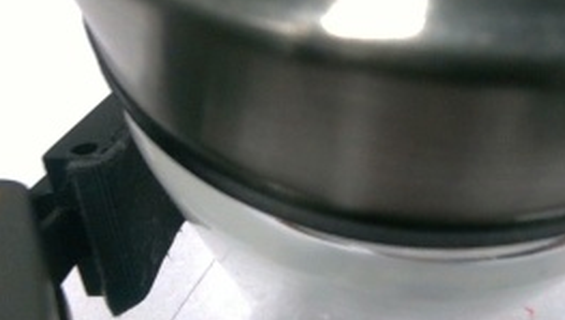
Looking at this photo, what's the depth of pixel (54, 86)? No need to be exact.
9 inches.

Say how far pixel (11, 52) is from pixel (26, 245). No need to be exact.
8 inches.

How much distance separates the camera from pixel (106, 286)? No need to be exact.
3 inches.

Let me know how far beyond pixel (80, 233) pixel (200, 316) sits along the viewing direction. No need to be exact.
3 inches.

